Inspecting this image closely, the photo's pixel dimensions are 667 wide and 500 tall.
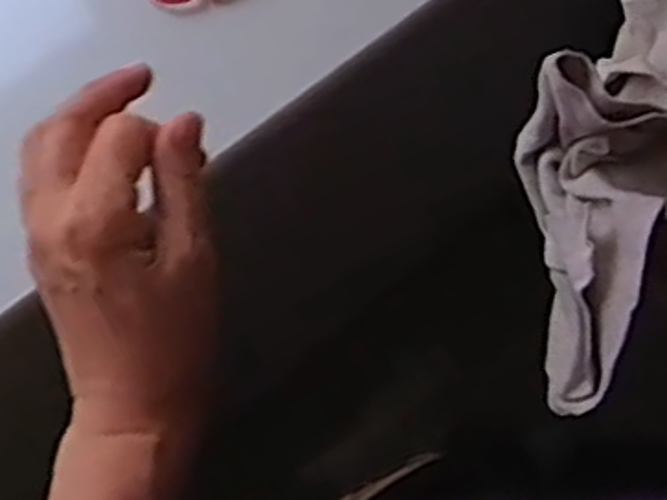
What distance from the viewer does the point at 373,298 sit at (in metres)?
0.681

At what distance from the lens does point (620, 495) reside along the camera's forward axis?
1.338ft

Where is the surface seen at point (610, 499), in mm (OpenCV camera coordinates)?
(107, 95, 408)

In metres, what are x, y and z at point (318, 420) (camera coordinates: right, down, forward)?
(-0.009, 0.104, 0.658)

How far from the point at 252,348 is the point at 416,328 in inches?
4.13

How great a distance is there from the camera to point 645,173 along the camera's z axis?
0.485 m

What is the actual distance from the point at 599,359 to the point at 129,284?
0.698 ft

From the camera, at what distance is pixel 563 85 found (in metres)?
0.442

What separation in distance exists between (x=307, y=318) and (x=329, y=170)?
97 mm

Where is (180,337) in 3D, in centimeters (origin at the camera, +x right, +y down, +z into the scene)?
(-5.7, 3.2, 39.7)

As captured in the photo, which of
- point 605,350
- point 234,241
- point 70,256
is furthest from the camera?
point 234,241

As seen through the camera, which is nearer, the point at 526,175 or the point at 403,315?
the point at 526,175

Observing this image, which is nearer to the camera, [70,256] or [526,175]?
[70,256]

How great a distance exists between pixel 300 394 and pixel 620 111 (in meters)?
0.300

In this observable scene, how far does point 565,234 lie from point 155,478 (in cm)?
20.5

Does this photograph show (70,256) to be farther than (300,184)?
No

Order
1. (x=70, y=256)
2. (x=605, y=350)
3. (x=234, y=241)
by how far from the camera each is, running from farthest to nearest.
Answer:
(x=234, y=241)
(x=605, y=350)
(x=70, y=256)

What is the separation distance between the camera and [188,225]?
1.299ft

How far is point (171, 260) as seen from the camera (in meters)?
0.391

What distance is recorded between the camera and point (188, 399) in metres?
0.403

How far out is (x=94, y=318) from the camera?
0.387 meters

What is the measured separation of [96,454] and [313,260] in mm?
300

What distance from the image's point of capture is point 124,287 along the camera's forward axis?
1.258 feet
